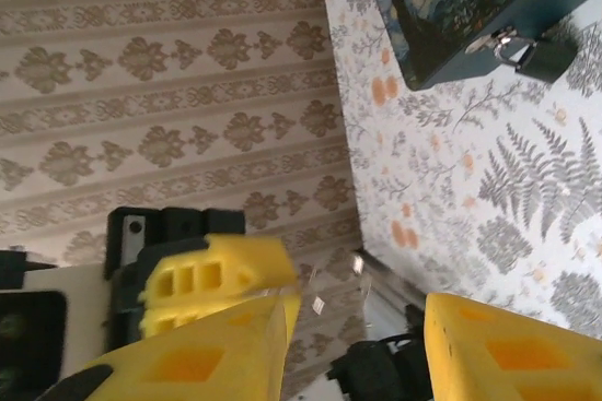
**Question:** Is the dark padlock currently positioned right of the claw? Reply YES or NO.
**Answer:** YES

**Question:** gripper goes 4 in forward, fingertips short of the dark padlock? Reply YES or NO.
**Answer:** YES

